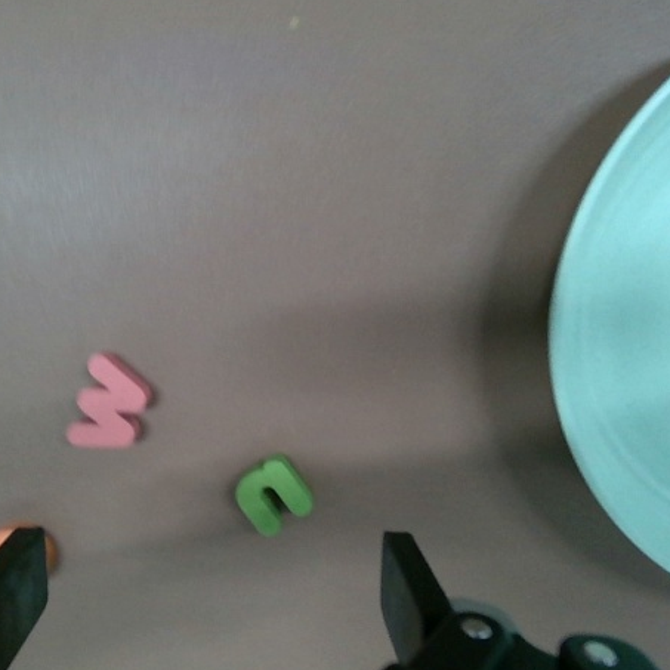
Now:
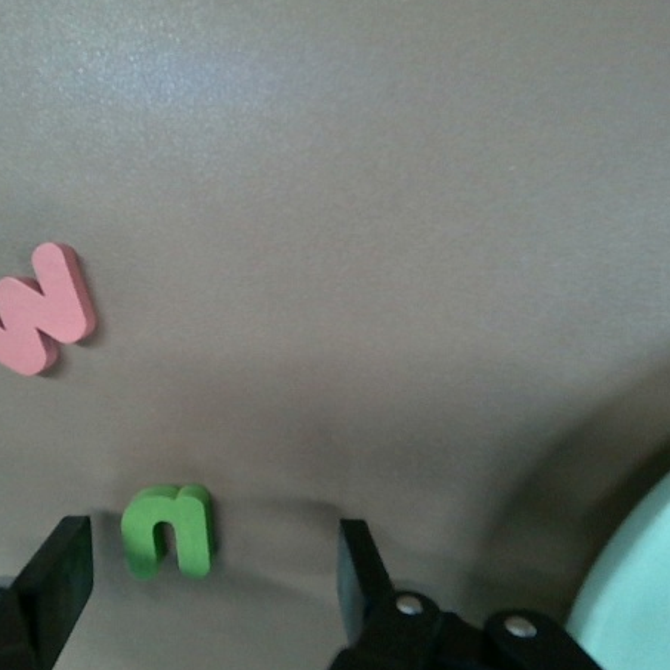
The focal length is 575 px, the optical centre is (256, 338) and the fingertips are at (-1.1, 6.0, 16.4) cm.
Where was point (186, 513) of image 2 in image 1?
[276, 475]
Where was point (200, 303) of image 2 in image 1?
[206, 338]
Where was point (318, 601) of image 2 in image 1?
[402, 504]
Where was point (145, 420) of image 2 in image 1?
[216, 431]
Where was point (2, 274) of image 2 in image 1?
[77, 391]
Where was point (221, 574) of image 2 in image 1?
[322, 504]
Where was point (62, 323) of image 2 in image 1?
[130, 400]
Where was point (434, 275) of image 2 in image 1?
[337, 232]
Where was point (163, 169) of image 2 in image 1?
[134, 269]
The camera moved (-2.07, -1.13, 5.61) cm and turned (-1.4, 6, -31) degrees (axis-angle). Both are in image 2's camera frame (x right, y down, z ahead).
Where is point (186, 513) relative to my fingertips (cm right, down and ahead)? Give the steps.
Match in image 1: (276, 475)
Lens distortion: small
Without the rotation = (276, 475) rotated by (1.4, -6, 31) degrees = (149, 437)
Parallax in y = 437 - 513 = -76 px
Pixels from centre = 437 - 338 = 99 px
Depth = (focal length * move down - pixels from centre * move ahead) / parallax = (575 * (-1.13) - 99 * 5.61) / (-76) = (-649.75 - 555.39) / (-76) = -1205.14 / (-76) = 15.9 cm
Right of the camera = (x - centre x) * depth / focal length = (186 - 256) * 15.9 / 575 = -1.9 cm
Down from the camera = (y - centre y) * depth / focal length = (513 - 338) * 15.9 / 575 = 4.8 cm
From the fingertips = (right, down, depth) - fingertips = (-1.9, 4.8, 15.9) - (-1.1, 6.0, 16.4) = (-0.8, -1.2, -0.5) cm
If I closed now, would that point be between the fingertips? maybe
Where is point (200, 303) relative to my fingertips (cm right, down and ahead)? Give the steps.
Match in image 1: (206, 338)
Lens distortion: small
Without the rotation = (206, 338) rotated by (1.4, -6, 31) degrees = (158, 282)
Parallax in x = 158 - 200 = -42 px
Pixels from centre = 158 - 256 = -98 px
Depth = (focal length * move right - pixels from centre * move ahead) / parallax = (575 * (-2.07) - (-98) * 5.61) / (-42) = (-1190.25 - (-549.78)) / (-42) = -640.47 / (-42) = 15.2 cm
Right of the camera = (x - centre x) * depth / focal length = (200 - 256) * 15.2 / 575 = -1.5 cm
Down from the camera = (y - centre y) * depth / focal length = (303 - 338) * 15.2 / 575 = -0.9 cm
From the fingertips = (right, down, depth) - fingertips = (-1.5, -0.9, 15.2) - (-1.1, 6.0, 16.4) = (-0.4, -6.9, -1.2) cm
If I closed now, would that point be between the fingertips? no
